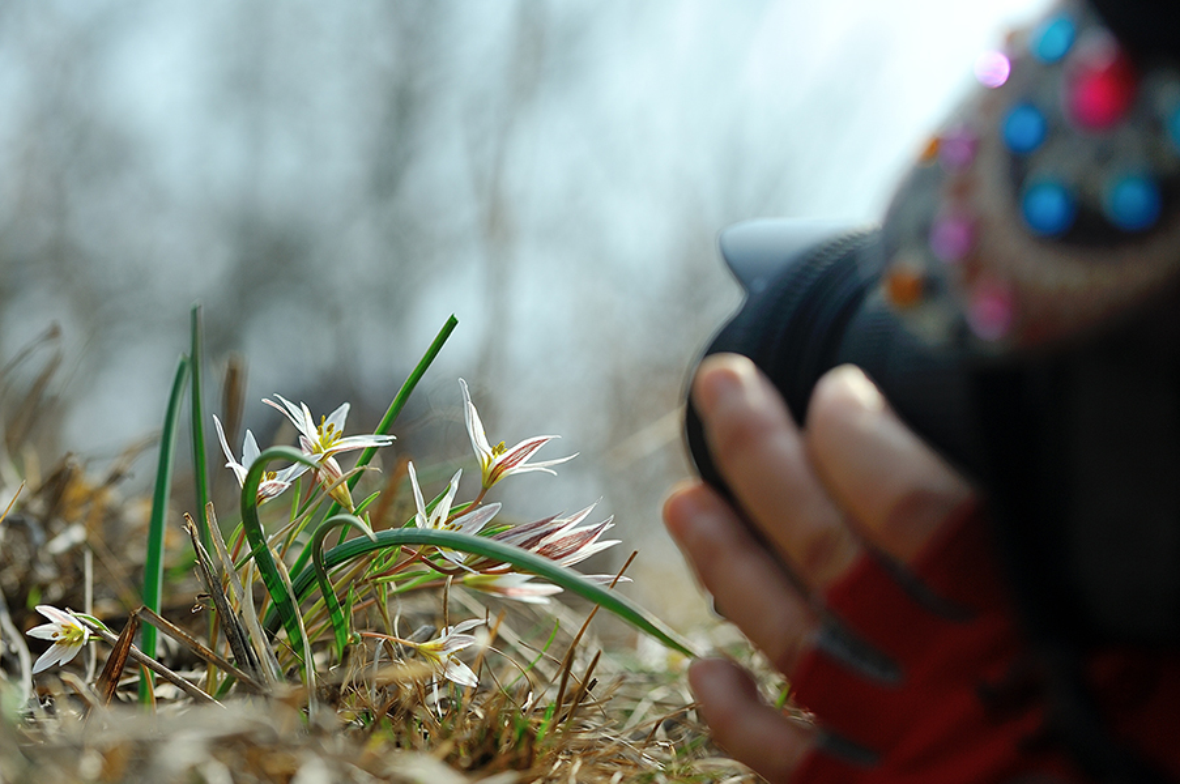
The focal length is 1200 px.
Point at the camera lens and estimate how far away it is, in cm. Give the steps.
Pixel: (833, 329)
Edge pixels: (720, 243), (976, 444)
Apparent span = sqrt((976 - 720)**2 + (444 - 243)**2) = 325 px
Real span ~ 8.6 cm
Distance from the camera = focal length * real span / apparent span = 1200 * 8.6 / 325 = 31.8 cm
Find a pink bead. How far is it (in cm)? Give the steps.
Pixel: (1100, 85)
Edge pixels: (1090, 130), (1111, 39)
Apparent span = sqrt((1111 - 1090)**2 + (130 - 39)**2) = 93 px
Real span ~ 1.8 cm
Distance from the camera = focal length * real span / apparent span = 1200 * 1.8 / 93 = 23.2 cm
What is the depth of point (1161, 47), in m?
0.237
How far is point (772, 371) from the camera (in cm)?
31.7
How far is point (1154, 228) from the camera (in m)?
0.236
